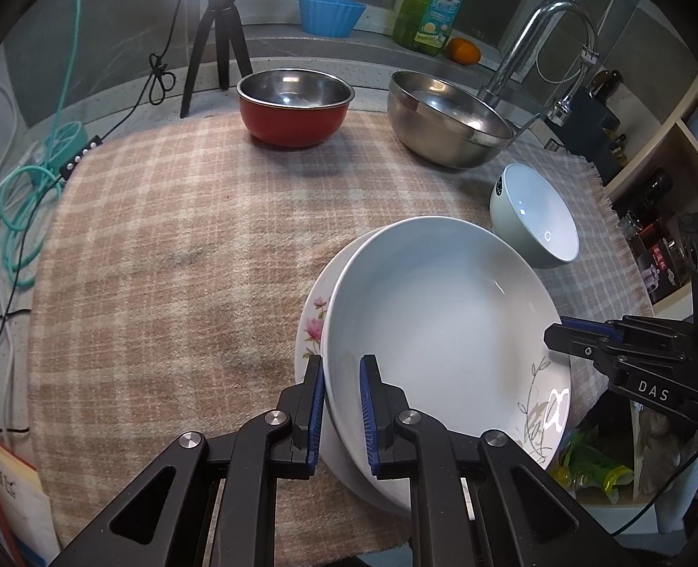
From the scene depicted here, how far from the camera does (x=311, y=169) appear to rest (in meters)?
0.236

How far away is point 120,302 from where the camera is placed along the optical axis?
0.151 m

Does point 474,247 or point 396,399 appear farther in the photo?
point 474,247

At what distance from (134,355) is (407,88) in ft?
1.190

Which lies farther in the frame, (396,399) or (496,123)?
(496,123)

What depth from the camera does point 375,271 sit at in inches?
5.91

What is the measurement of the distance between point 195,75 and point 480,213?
1.261 feet

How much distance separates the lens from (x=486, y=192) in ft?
0.945

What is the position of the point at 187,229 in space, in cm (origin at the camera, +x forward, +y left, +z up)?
(18.4, 12.2, 4.2)

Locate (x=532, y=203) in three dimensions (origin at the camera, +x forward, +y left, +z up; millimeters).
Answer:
(246, -196, 87)

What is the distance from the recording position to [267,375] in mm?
157

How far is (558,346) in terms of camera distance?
0.493 feet

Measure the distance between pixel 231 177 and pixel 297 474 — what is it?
0.739 feet

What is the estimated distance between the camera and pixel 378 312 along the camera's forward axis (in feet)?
0.500

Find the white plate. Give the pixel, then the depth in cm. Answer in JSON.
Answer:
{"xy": [440, 325], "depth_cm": 16.8}

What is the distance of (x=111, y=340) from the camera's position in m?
0.138

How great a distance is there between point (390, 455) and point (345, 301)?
0.078 metres

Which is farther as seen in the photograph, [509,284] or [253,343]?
[509,284]

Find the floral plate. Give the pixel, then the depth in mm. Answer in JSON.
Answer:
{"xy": [313, 328], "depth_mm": 149}
